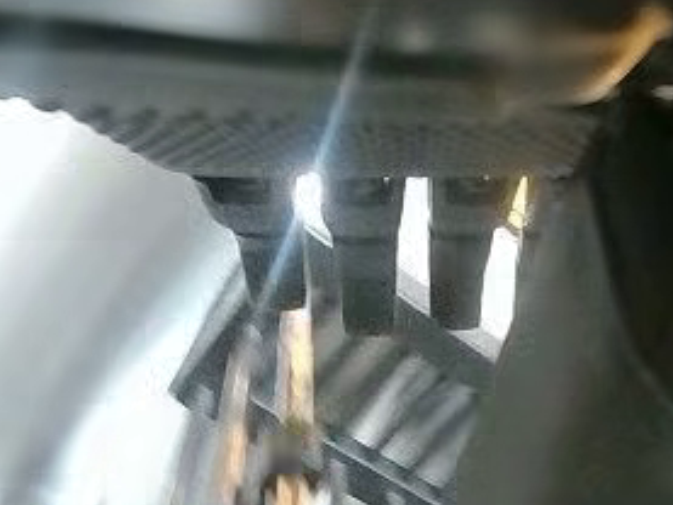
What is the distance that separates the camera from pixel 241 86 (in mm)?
65

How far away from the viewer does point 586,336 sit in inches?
2.20

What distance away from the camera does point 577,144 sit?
0.073m

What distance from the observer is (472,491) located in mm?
71

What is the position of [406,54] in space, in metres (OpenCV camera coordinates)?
(0.005, -0.014, 0.057)

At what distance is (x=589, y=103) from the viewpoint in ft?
0.208

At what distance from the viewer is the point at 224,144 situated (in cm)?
7.9

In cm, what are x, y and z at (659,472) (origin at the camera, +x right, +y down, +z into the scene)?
(2.5, 1.7, 5.3)

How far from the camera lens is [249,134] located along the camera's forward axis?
76mm

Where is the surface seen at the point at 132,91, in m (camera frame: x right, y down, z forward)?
(-0.016, -0.013, 0.068)

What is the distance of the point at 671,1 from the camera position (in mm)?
50

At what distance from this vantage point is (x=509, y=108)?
0.063m
